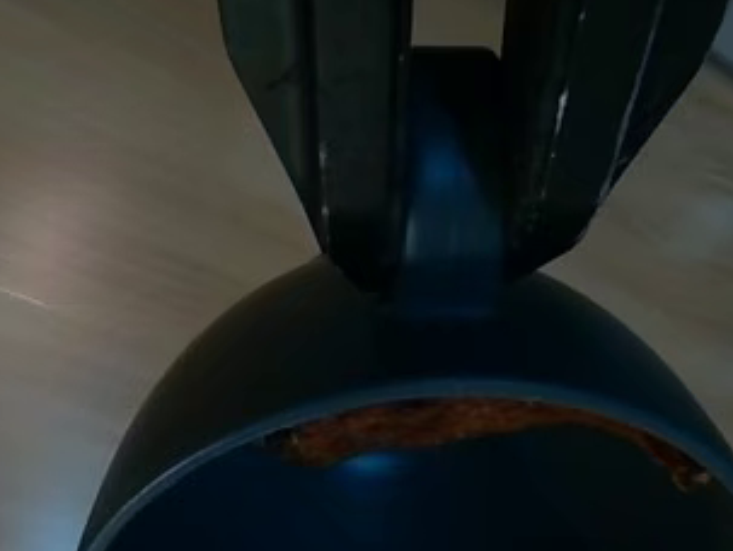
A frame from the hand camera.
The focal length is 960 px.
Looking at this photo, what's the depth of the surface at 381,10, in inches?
2.8in
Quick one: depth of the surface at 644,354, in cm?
11.1cm
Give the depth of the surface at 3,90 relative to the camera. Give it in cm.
28.0cm
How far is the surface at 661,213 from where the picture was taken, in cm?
32.2cm
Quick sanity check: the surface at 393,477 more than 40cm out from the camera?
No
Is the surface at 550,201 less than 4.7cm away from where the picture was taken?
No
